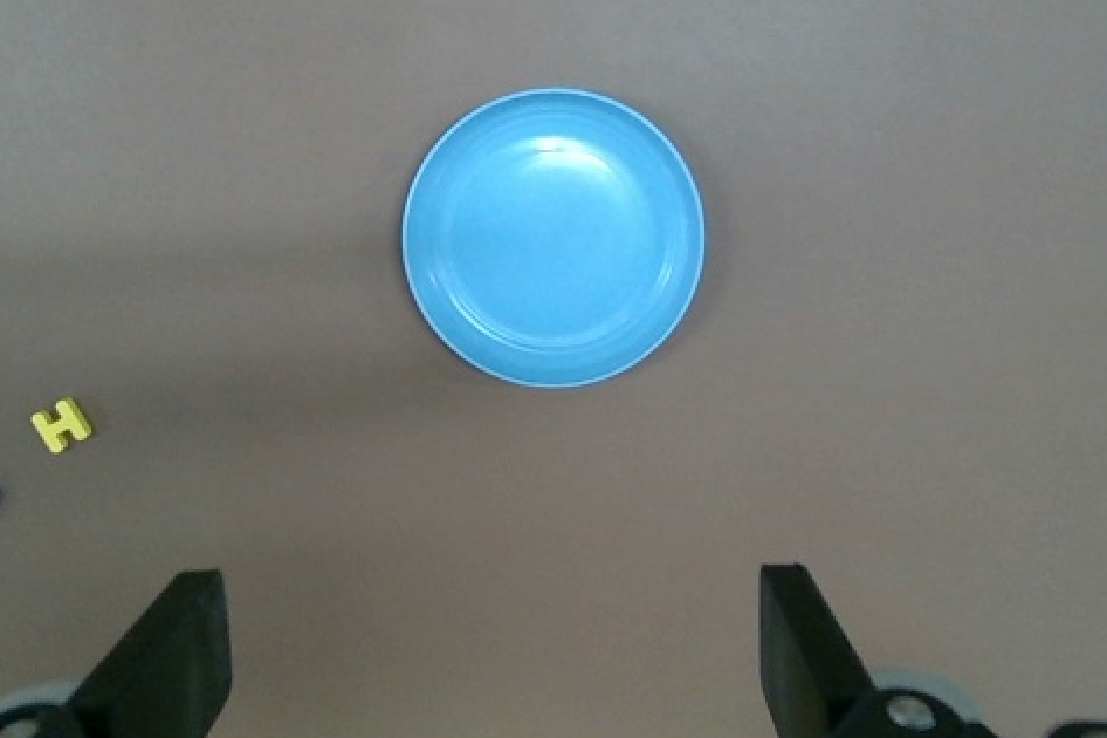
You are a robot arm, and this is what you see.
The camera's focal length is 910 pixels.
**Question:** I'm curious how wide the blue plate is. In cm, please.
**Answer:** 19.5 cm.

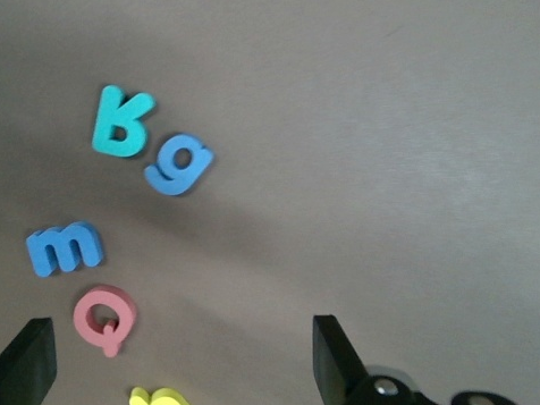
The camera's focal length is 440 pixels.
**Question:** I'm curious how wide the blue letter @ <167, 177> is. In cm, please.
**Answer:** 2.3 cm.

